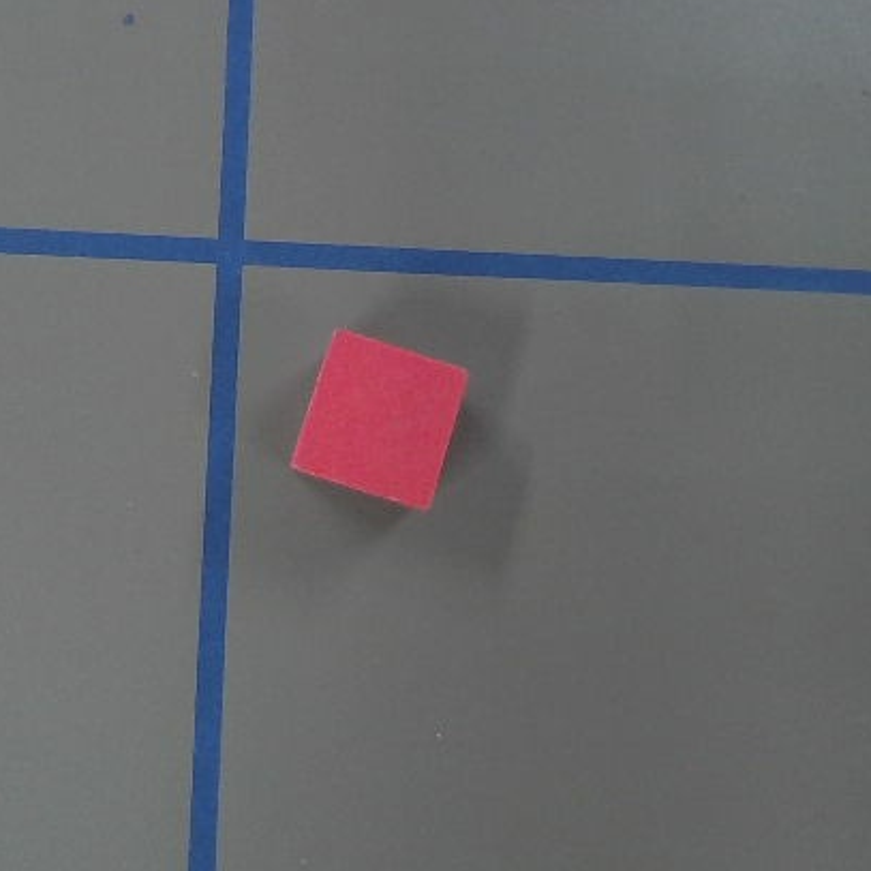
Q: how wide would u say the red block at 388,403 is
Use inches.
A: Around 2 in.
